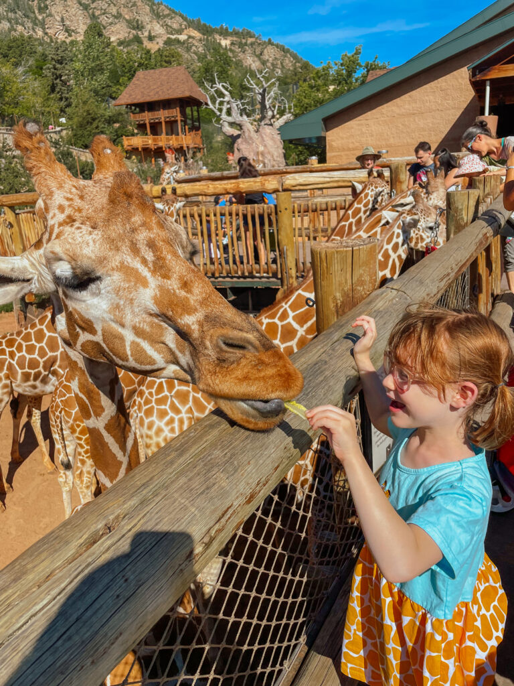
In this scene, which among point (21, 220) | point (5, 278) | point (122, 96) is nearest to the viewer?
point (5, 278)

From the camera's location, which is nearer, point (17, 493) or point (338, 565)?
point (338, 565)

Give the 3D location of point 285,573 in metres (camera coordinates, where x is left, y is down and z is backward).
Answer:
(-0.21, 1.72, -3.72)

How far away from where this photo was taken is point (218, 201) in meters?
11.6

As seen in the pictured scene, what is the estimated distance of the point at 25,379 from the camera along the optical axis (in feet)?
17.7

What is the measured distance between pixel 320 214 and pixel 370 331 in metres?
8.40

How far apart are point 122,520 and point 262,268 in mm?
7897

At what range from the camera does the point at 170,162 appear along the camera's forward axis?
18969 millimetres

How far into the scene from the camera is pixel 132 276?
6.50ft

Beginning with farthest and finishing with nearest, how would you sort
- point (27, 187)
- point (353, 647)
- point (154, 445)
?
1. point (27, 187)
2. point (154, 445)
3. point (353, 647)

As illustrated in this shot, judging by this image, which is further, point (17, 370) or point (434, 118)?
point (434, 118)

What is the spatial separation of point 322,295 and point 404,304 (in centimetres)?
37

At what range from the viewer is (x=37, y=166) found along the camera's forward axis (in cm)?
221

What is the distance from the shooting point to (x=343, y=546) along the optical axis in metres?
2.48

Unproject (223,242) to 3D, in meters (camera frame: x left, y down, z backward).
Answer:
(0.63, -1.87, -9.21)

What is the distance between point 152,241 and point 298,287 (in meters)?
2.34

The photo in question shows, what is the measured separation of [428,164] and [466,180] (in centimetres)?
84

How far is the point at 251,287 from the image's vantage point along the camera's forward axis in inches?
371

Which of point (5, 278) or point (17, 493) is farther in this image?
point (17, 493)

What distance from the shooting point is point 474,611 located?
159cm

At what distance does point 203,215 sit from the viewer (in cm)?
899

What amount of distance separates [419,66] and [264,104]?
16.4 meters

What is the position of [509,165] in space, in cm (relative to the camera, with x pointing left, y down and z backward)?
(-219, -154, -429)
